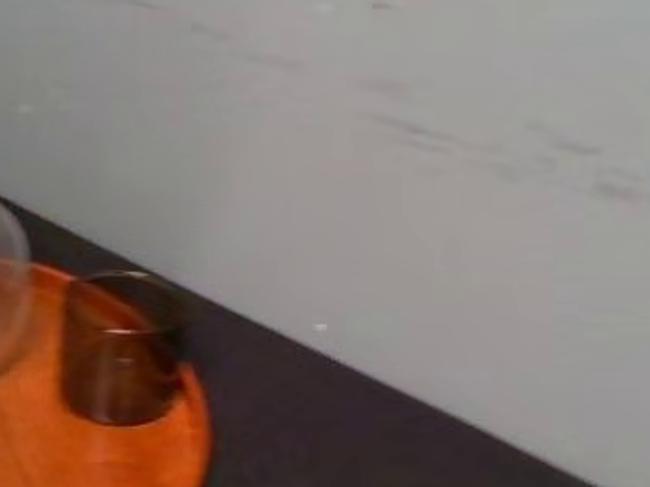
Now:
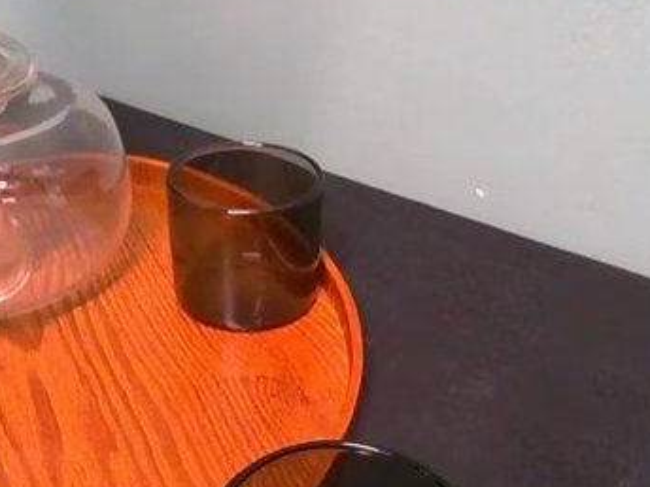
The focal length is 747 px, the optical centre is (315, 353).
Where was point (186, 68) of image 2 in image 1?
[87, 189]
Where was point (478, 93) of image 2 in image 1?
[326, 250]
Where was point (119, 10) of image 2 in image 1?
[35, 131]
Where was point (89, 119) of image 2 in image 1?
[5, 236]
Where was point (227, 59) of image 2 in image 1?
[125, 188]
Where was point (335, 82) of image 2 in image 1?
[214, 222]
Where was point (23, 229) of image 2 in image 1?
out of view
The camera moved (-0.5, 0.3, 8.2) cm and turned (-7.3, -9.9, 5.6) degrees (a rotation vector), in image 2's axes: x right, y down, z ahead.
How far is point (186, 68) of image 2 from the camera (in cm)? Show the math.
In image 1: (87, 189)
Lens distortion: small
Without the rotation = (87, 189) rotated by (7.3, 9.9, -5.6) degrees = (198, 111)
Parallax in y = 111 - 68 = 43 px
Pixels from centre = 111 - 353 = -242 px
Depth = (focal length × move down - pixels from centre × move ahead) / parallax = (747 × 0.3 - (-242) × 8.2) / 43 = (224.1 - (-1984.4)) / 43 = 2208.5 / 43 = 51.4 cm
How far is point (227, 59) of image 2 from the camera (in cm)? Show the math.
In image 1: (125, 188)
Lens distortion: small
Without the rotation = (125, 188) rotated by (7.3, 9.9, -5.6) degrees = (234, 105)
Parallax in y = 105 - 59 = 46 px
Pixels from centre = 105 - 353 = -248 px
Depth = (focal length × move down - pixels from centre × move ahead) / parallax = (747 × 0.3 - (-248) × 8.2) / 46 = (224.1 - (-2033.6)) / 46 = 2257.7 / 46 = 49.1 cm
